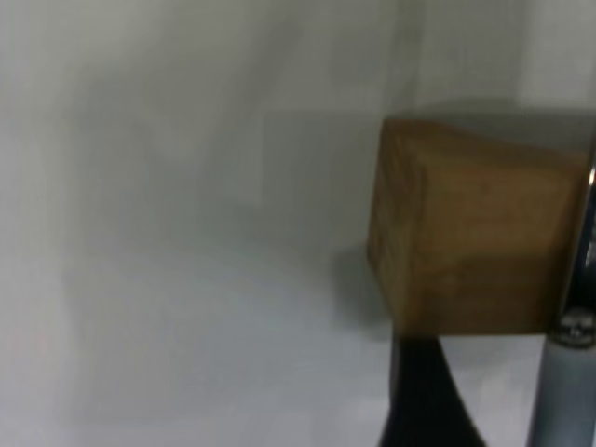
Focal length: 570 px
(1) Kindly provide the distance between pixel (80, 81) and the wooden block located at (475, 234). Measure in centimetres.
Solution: 7.7 cm
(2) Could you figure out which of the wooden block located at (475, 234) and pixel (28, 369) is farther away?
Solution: Pixel (28, 369)
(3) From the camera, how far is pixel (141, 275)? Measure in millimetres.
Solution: 125 mm
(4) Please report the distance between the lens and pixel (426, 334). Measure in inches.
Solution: 4.1 in
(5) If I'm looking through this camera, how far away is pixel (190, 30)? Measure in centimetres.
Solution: 10.5 cm
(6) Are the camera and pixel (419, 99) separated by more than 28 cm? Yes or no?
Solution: No
